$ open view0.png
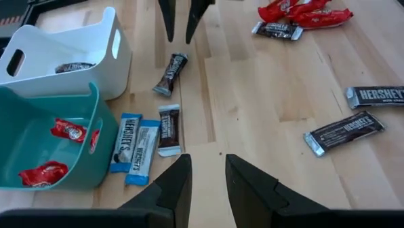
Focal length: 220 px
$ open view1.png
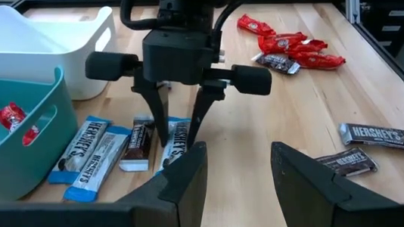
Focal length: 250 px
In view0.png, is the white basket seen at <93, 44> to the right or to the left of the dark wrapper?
left
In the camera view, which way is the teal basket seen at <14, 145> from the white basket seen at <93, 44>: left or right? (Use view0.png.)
left
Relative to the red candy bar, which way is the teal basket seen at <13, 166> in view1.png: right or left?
left
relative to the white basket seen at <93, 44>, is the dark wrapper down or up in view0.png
down
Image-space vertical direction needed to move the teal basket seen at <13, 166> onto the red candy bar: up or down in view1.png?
up
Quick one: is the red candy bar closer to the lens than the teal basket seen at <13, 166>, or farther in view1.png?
farther
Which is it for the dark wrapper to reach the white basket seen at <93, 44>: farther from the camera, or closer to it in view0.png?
farther
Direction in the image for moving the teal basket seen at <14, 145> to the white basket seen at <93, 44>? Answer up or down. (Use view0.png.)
up
